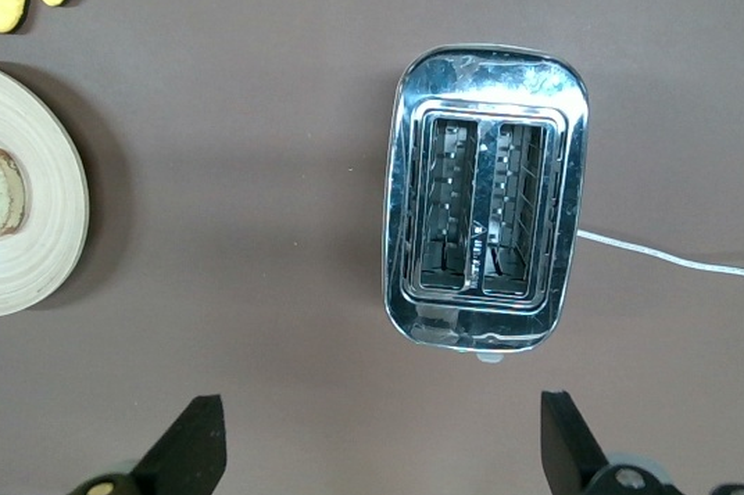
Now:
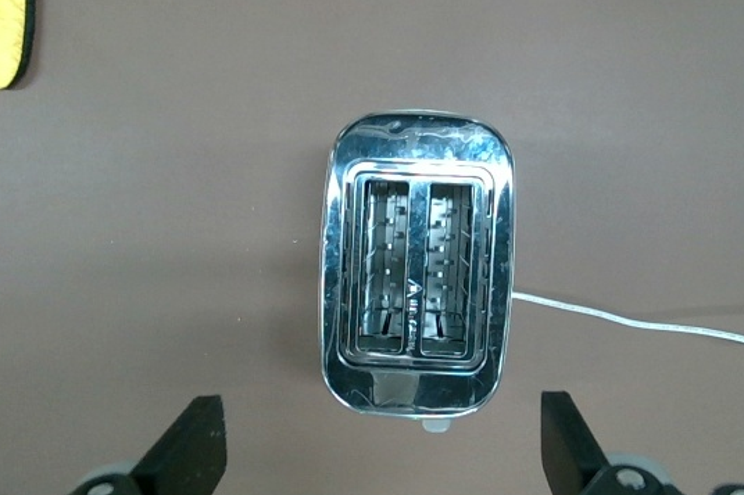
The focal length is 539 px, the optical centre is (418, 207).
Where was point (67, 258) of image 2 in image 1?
[130, 179]
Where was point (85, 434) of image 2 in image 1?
[156, 342]
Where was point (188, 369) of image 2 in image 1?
[248, 288]
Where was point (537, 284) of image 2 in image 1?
[594, 221]
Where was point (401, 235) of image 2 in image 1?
[460, 168]
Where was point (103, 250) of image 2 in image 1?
[164, 172]
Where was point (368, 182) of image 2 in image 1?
[437, 120]
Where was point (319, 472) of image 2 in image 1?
[372, 386]
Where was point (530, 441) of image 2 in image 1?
[575, 370]
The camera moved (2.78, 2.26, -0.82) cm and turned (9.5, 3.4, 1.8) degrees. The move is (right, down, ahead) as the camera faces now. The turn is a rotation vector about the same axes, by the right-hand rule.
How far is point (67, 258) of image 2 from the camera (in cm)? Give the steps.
Same point in image 1: (130, 179)
Lens distortion: small
With the camera's turn undone = (130, 179) rotated by (-9.5, -3.4, -1.8) degrees = (86, 279)
Disparity in y = 279 - 258 = 21 px
Pixels from centre = 279 - 207 = 72 px
Depth = (focal length · move down - pixels from centre · move ahead) / disparity = (539 · 2.26 - 72 · (-0.82)) / 21 = (1218.14 - (-59.04)) / 21 = 1277.18 / 21 = 60.8 cm
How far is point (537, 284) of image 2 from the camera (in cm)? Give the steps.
Same point in image 1: (594, 221)
Lens distortion: small
With the camera's turn undone = (594, 221) rotated by (-9.5, -3.4, -1.8) degrees = (564, 306)
Disparity in x = 564 - 537 = 27 px
Pixels from centre = 564 - 418 = 146 px
Depth = (focal length · move right - pixels from centre · move ahead) / disparity = (539 · 2.78 - 146 · (-0.82)) / 27 = (1498.42 - (-119.72)) / 27 = 1618.14 / 27 = 59.9 cm
